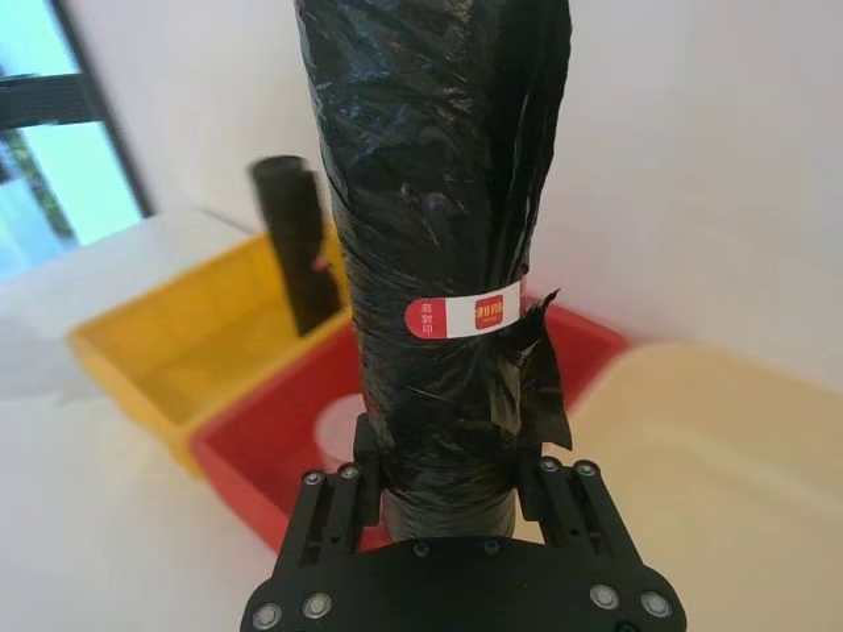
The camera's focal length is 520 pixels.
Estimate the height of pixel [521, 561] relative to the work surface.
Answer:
0.219 m.
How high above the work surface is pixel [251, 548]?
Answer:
0.000 m.
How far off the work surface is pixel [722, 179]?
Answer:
0.183 m.
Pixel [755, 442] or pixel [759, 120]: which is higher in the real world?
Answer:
Pixel [759, 120].
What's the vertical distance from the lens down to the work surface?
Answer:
0.313 m.
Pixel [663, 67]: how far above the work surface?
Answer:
0.236 m.
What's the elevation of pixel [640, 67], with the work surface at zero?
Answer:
0.235 m.
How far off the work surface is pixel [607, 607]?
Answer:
0.222 m.
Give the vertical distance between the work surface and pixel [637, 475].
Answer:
0.000 m.
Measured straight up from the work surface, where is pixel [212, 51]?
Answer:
0.212 m.
